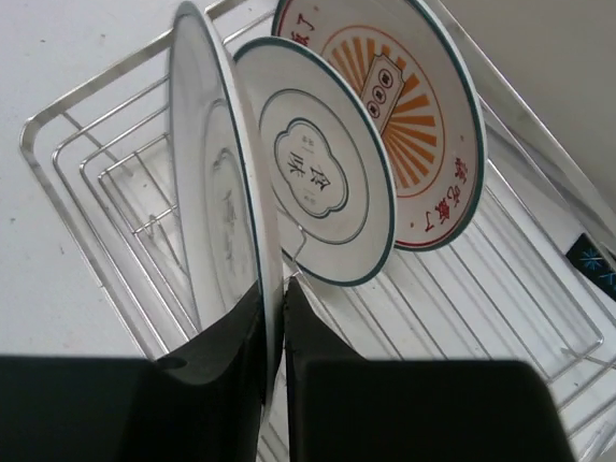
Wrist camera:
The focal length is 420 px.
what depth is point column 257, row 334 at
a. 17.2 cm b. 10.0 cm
b

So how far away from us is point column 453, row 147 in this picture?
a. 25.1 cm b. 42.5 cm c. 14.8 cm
a

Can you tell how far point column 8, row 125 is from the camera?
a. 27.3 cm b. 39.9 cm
b

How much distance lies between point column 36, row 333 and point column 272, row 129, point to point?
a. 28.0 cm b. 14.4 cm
a

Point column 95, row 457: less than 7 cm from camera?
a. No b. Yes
b

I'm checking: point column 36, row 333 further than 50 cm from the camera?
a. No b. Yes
a

